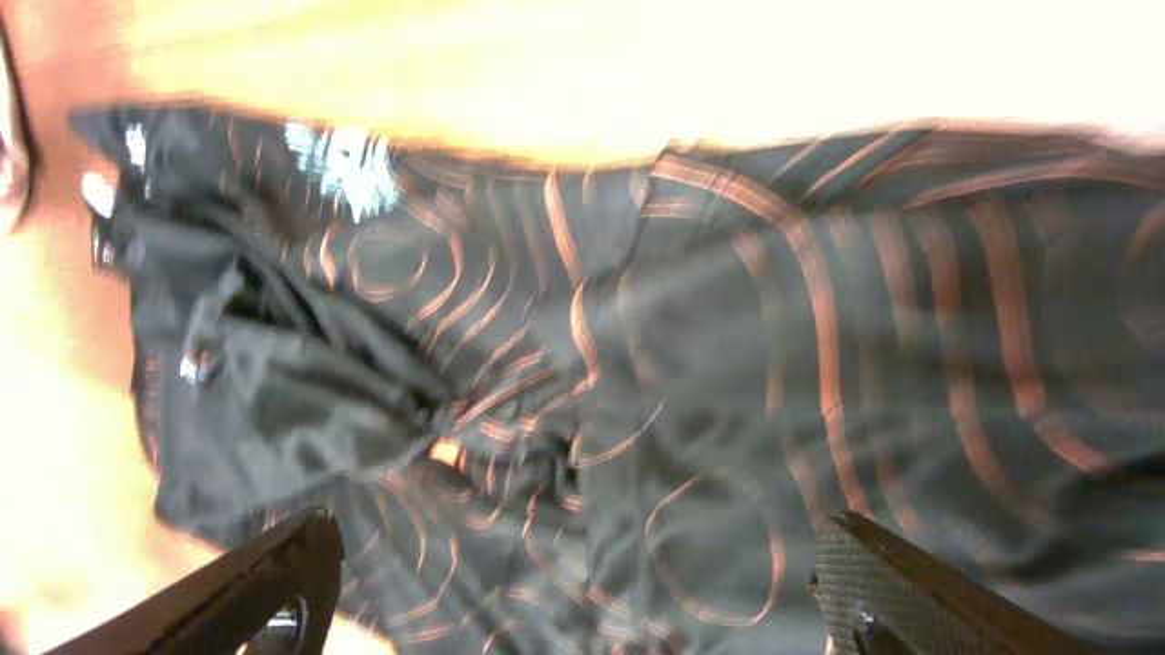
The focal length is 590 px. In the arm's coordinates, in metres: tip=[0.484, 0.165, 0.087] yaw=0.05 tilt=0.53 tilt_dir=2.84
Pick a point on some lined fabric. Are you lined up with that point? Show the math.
Lined fabric: pixel (721, 344)
Spot straight below the gripper: (721, 388)
Error right in the image ≈ 0.000 m
Error up in the image ≈ 0.013 m
Image right, in the arm's axes = (cos(yaw), sin(yaw)) = (cos(0.05), sin(0.05)) = (0.999, 0.050)
Image up, in the arm's axes = (-sin(yaw), cos(yaw)) = (-0.050, 0.999)
Move = error right * image right + error up * image up = 0.000 * (0.999, 0.050) + 0.013 * (-0.050, 0.999) = (-0.001, 0.013) m
Target = tip + move = (0.484, 0.165) + (-0.001, 0.013) = (0.483, 0.178) m
Length of the move = sqrt((-0.001)^2 + 0.013^2) = 0.013 m
Lined up (within 0.02 m)? 0.013 < 0.02, so yes
